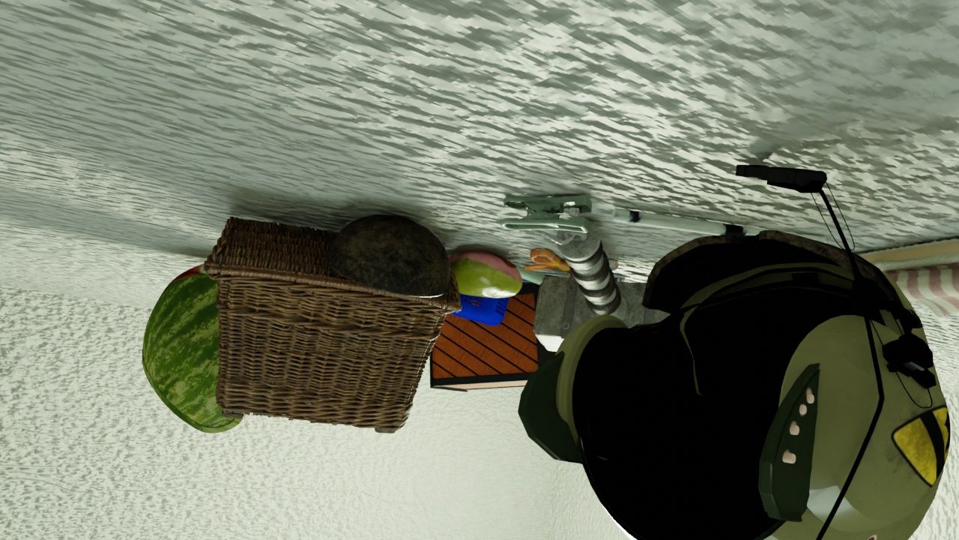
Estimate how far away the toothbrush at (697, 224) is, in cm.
57.7
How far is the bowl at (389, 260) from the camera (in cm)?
66.8
